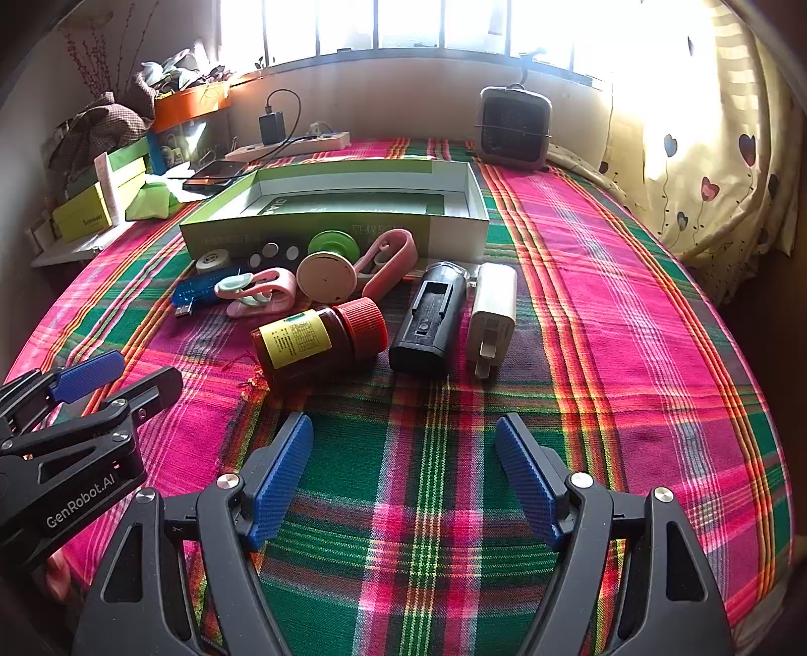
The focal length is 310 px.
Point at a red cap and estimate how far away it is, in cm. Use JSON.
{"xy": [362, 317], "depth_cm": 13.2}
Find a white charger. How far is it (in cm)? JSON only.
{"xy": [492, 329], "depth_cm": 12.9}
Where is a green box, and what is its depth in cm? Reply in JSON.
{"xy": [362, 199], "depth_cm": 28.8}
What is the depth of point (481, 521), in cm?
9.6
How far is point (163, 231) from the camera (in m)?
0.29
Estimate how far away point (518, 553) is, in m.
0.09
